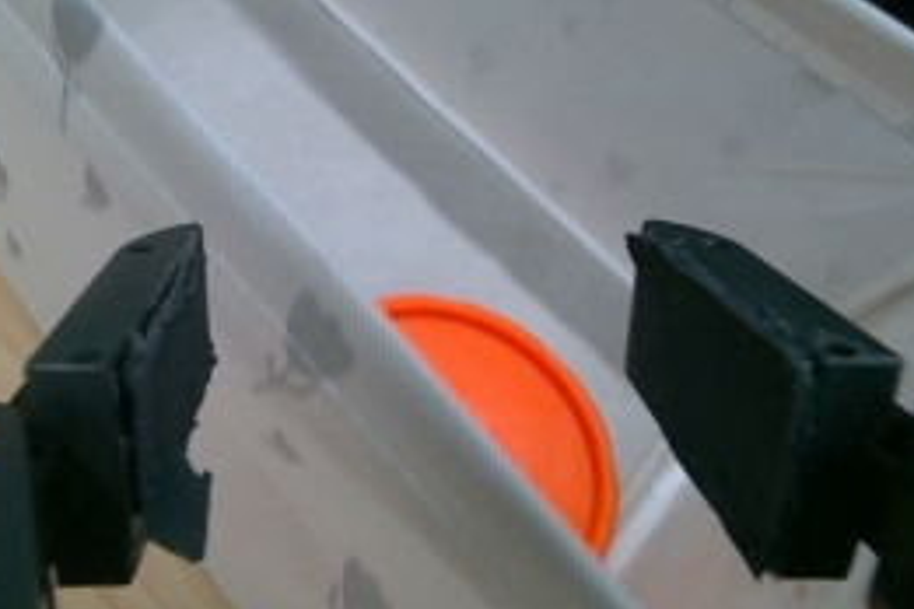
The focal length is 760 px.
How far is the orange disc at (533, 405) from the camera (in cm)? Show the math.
Real size ~ 12.4 cm
Endpoints: (436, 294), (618, 503)
Size in the image = sqrt((618 - 436)**2 + (503 - 294)**2) = 277 px
Depth = focal length * real size / size in the image = 760 * 12.4 / 277 = 34.0 cm
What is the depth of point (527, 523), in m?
0.131
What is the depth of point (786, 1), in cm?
31.9
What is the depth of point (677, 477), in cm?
36.0
